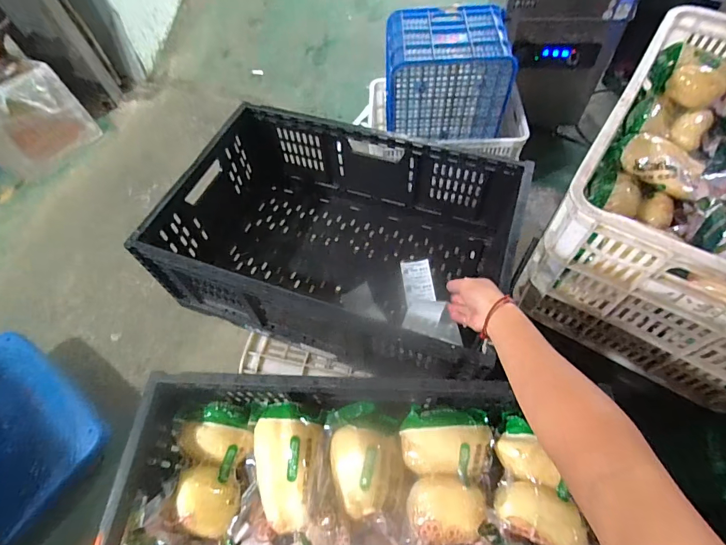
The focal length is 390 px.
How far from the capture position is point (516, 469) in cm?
49.5

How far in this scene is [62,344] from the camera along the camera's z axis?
55.11 inches

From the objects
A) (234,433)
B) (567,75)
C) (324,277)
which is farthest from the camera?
(567,75)

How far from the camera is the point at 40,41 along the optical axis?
173.1cm

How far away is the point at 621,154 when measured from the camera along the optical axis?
679mm

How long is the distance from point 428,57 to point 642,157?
761 mm

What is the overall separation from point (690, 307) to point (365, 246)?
561 mm

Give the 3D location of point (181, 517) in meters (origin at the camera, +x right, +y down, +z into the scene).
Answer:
(-0.226, 0.304, 0.479)

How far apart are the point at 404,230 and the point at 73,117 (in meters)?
1.81

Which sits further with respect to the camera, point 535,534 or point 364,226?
point 364,226

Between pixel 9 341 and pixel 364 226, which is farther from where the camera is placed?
pixel 9 341

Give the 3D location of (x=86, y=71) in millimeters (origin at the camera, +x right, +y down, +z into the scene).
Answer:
(-1343, -978, 1873)

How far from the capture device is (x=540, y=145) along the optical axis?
1.65 meters

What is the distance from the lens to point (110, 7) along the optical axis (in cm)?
185.7

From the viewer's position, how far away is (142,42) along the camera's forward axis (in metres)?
2.06

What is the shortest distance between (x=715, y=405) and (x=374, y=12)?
8.187 ft

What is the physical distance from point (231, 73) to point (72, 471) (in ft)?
6.16

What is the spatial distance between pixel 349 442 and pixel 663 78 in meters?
0.86

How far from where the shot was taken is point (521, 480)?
48.7cm

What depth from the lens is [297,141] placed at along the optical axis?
2.725ft

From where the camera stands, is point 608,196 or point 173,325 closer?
point 608,196

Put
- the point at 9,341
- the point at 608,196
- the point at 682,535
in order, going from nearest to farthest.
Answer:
1. the point at 682,535
2. the point at 608,196
3. the point at 9,341

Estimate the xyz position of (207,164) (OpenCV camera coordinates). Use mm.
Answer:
(-302, -209, 747)
